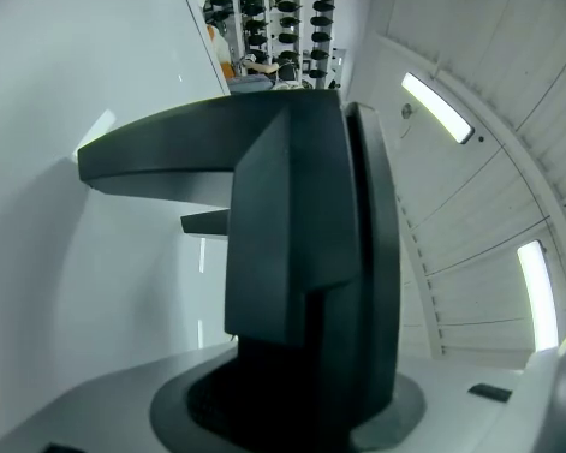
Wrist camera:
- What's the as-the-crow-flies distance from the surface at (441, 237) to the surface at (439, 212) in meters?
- 0.32 meters
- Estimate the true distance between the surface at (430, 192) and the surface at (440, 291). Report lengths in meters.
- 1.32 meters
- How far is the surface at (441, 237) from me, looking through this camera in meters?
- 1.88 meters
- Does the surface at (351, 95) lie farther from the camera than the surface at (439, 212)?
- Yes
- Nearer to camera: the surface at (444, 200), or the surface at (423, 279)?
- The surface at (444, 200)
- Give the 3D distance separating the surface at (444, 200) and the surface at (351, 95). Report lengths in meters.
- 2.94 meters
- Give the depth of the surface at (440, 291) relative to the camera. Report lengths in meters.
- 1.86 meters
